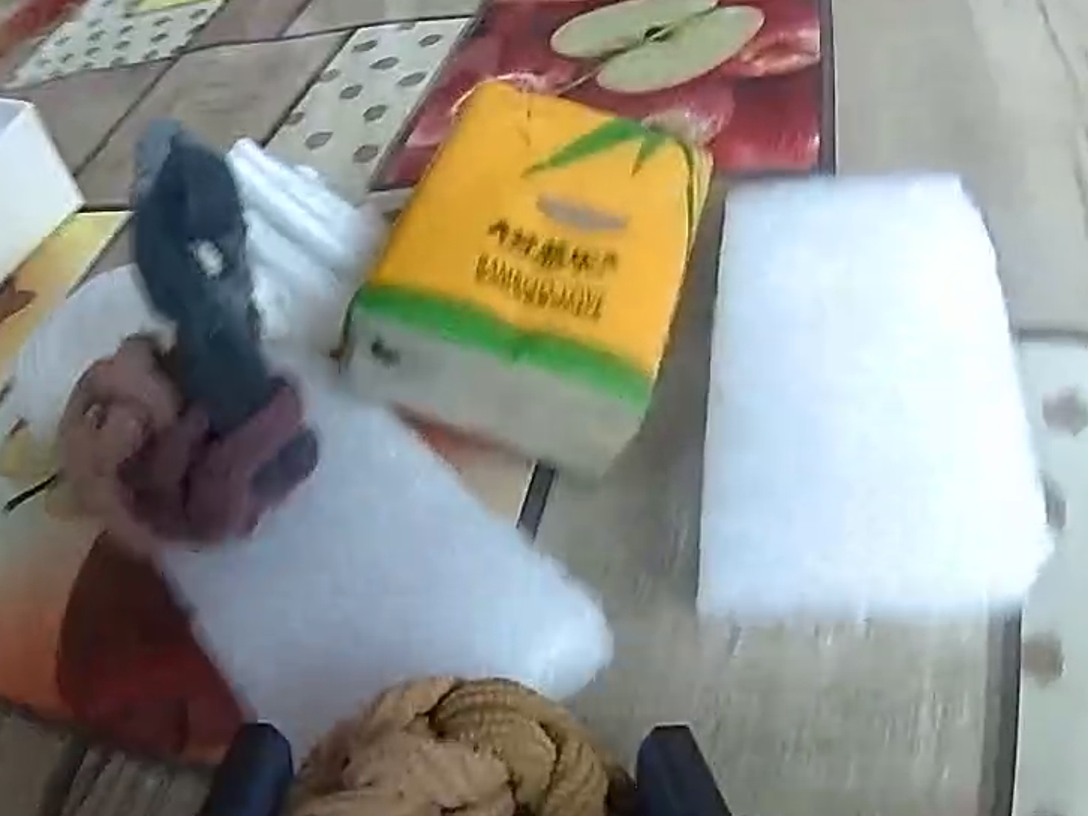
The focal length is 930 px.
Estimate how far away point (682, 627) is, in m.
0.146
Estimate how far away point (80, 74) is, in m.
0.367
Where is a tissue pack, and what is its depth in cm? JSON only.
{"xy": [535, 260], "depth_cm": 15.7}
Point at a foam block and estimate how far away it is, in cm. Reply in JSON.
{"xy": [385, 575], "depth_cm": 14.1}
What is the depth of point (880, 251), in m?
0.152
